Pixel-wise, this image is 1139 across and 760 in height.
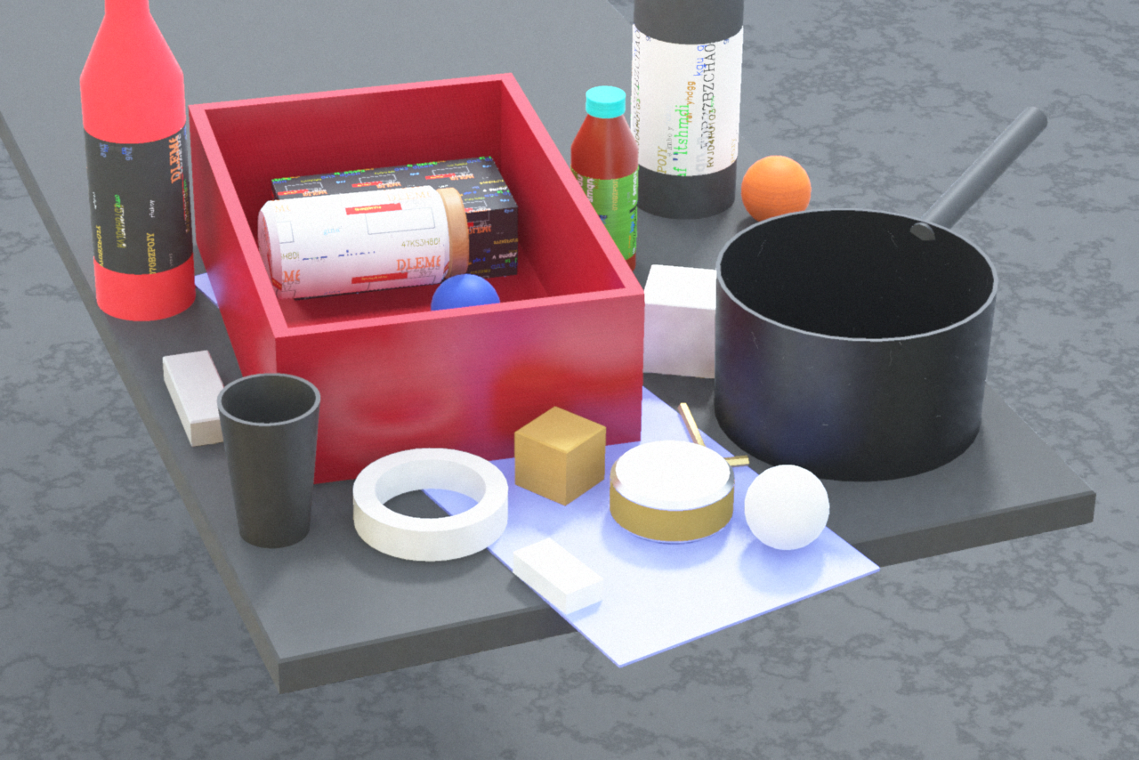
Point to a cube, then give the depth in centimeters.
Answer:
[560,456], 203.4 centimeters

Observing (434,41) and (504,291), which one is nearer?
(504,291)

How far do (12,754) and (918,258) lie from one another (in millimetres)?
1169

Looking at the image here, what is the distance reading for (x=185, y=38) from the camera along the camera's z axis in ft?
8.975

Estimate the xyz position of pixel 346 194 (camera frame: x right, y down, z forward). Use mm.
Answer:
(-166, -138, 2219)

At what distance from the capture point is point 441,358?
2.050 meters

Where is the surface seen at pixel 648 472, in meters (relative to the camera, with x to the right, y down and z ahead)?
(0.054, 0.063, 2.026)

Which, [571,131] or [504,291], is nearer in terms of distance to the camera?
[504,291]

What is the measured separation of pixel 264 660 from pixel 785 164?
0.693m

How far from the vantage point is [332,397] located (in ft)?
6.700

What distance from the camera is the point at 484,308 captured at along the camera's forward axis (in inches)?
80.57

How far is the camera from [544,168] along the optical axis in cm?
226.8

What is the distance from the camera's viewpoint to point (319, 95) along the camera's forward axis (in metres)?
2.342

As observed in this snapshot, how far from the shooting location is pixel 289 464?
1.970 meters

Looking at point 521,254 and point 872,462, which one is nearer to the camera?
point 872,462

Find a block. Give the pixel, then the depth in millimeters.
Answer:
(558,576), 1949 millimeters

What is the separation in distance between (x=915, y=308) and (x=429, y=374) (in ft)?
1.291

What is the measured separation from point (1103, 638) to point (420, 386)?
1.269 metres

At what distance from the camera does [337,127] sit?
7.727 ft
